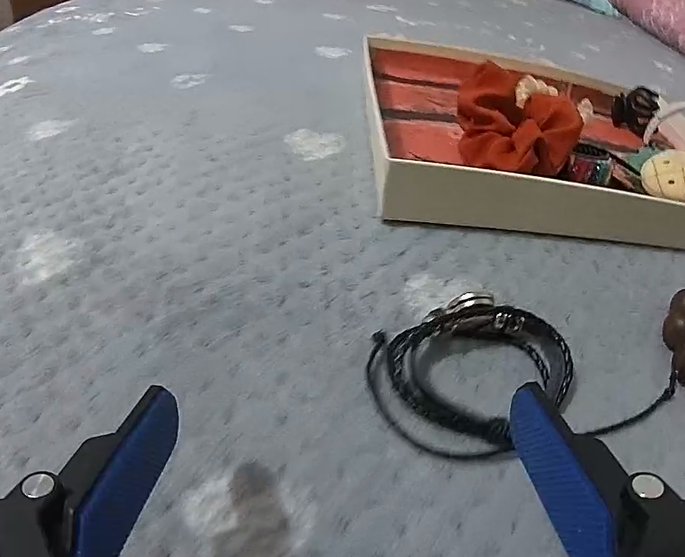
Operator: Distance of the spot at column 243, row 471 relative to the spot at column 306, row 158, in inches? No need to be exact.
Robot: Best guess: 8 in.
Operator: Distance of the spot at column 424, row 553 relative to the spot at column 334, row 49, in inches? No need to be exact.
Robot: Best guess: 19 in.
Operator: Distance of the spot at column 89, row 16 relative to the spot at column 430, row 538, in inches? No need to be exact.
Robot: Best guess: 32 in.
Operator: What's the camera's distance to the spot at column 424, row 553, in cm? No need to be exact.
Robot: Depth: 12 cm.
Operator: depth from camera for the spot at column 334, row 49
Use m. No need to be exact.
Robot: Depth: 0.46 m.
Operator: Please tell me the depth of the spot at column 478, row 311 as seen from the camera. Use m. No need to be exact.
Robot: Looks like 0.17 m.
